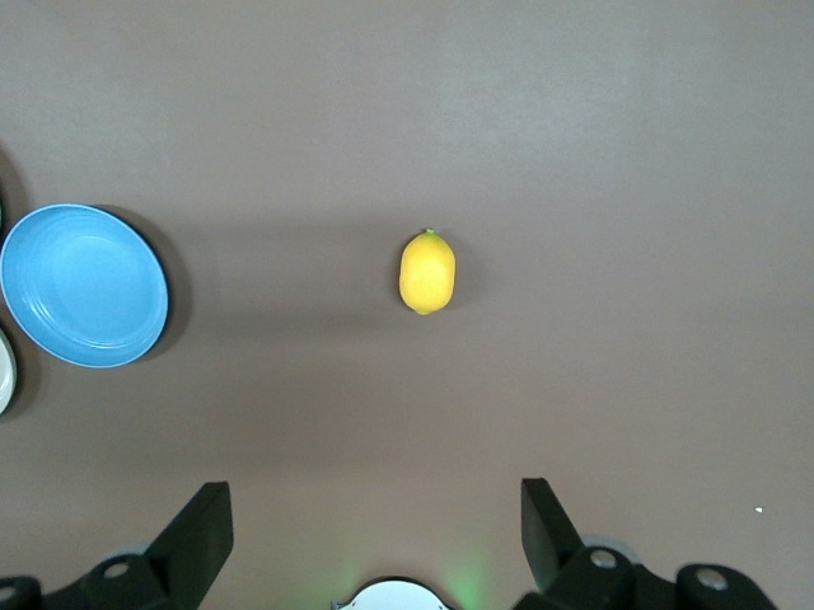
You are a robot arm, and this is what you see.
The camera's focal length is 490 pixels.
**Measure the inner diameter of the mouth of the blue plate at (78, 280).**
7.3 in

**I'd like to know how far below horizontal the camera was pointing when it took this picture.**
73°

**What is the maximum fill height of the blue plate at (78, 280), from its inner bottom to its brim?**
0.6 in

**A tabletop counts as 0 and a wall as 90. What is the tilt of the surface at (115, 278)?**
2°

